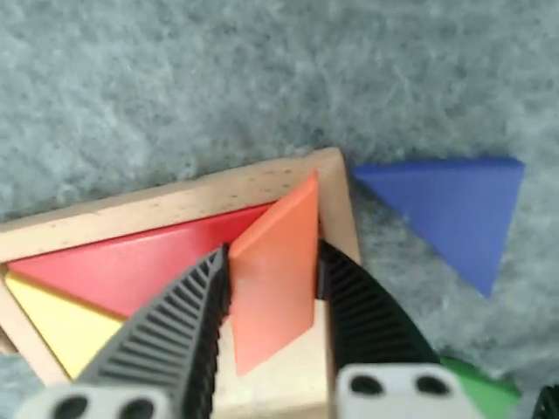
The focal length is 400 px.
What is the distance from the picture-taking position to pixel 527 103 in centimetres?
9.5

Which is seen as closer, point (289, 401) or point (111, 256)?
point (111, 256)

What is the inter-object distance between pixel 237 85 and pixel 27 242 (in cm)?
8.0

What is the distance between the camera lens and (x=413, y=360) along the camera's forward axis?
0.081 m

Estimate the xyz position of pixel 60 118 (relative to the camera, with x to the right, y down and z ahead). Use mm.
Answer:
(-55, -23, 106)

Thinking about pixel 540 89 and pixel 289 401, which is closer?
pixel 540 89

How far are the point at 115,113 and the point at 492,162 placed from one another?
0.318ft

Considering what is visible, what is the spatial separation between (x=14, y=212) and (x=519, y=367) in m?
0.177

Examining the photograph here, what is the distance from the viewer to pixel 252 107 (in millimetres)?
100

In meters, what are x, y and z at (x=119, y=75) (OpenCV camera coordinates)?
(-0.037, -0.032, 0.098)

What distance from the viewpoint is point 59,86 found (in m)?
0.101

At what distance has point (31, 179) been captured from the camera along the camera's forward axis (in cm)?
11.7

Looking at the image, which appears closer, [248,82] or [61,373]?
[248,82]

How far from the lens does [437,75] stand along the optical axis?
0.305 ft

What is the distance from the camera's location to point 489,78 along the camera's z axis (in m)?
0.092

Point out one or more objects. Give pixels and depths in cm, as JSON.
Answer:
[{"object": "red triangle", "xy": [131, 265], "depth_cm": 12.3}, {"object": "tray", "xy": [174, 205], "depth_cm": 11.1}, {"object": "blue triangle", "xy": [453, 205], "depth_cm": 10.5}, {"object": "orange triangle", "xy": [274, 298], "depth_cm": 12.0}]

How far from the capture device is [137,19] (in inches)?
3.60
